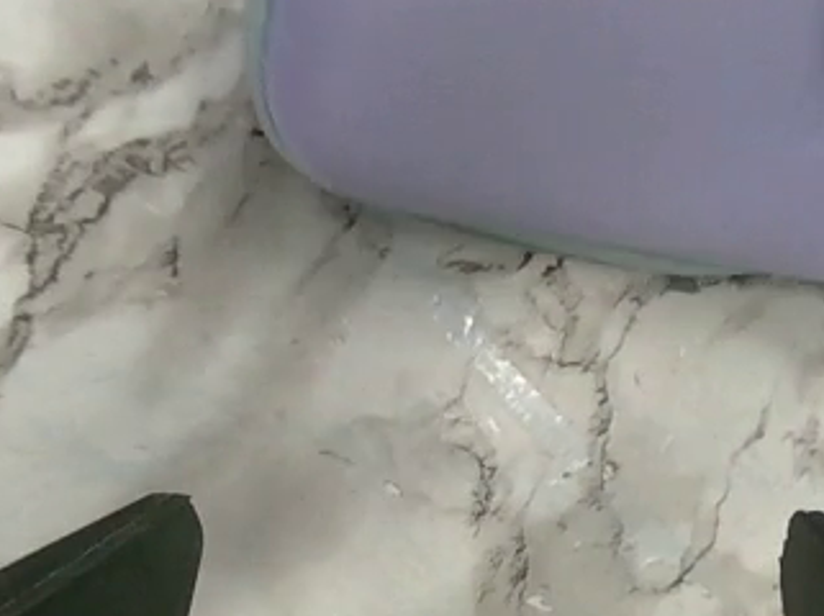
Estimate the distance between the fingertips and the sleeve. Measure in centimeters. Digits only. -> 8.5
